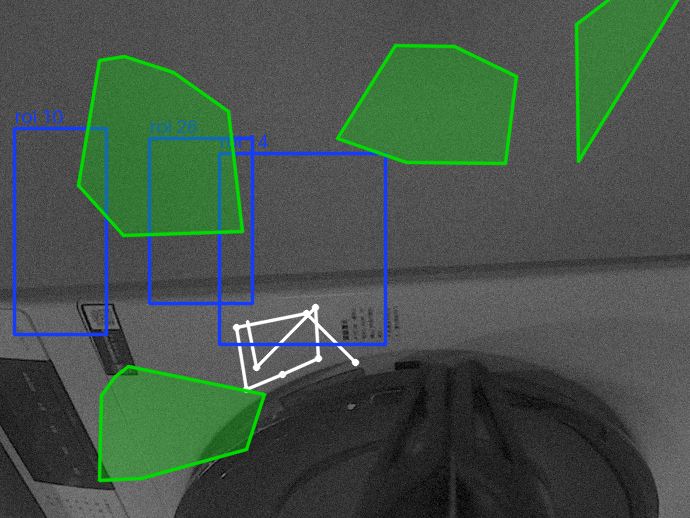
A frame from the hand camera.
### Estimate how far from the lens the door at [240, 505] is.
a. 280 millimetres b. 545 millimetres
b.

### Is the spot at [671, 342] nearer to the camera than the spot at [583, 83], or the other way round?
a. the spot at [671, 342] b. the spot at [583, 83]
b.

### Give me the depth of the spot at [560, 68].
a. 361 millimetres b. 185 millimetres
a.

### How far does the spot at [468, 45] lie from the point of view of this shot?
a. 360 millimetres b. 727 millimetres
a.

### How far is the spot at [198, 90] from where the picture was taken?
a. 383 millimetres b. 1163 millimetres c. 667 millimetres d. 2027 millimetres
a.

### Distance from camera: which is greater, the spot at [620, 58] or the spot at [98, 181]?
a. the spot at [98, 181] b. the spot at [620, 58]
a.

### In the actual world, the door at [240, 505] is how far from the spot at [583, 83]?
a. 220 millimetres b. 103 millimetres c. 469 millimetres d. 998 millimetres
c.

